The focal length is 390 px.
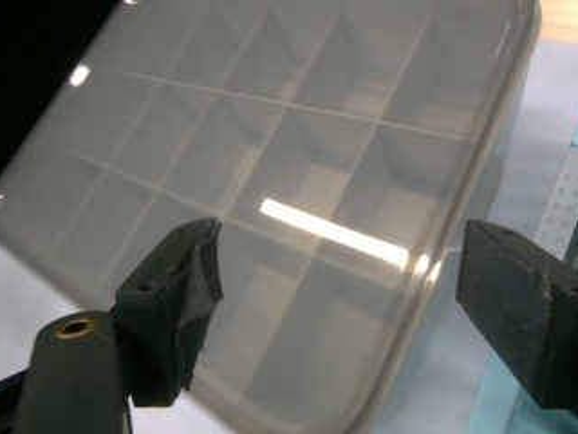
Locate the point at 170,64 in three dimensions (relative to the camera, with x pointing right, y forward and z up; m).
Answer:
(-0.093, 0.313, 0.121)

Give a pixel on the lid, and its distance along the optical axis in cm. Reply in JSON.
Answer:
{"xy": [282, 136], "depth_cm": 24.7}

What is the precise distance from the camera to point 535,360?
0.070 m

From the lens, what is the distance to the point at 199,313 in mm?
83

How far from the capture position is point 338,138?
0.243 metres

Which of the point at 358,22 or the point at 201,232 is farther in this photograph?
the point at 358,22

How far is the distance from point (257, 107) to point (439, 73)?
12.1 centimetres

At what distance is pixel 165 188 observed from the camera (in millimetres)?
262

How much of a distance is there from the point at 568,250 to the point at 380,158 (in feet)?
0.372

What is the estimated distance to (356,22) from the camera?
255mm

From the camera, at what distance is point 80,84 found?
0.332 metres

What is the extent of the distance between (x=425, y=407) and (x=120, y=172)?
0.247 m

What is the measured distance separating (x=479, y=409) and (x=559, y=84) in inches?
8.18

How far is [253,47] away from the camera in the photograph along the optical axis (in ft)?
0.937

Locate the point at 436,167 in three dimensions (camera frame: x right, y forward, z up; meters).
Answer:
(0.083, 0.217, 0.028)

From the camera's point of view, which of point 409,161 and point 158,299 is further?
point 409,161

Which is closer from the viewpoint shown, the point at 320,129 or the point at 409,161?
the point at 409,161

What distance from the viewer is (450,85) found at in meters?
0.252
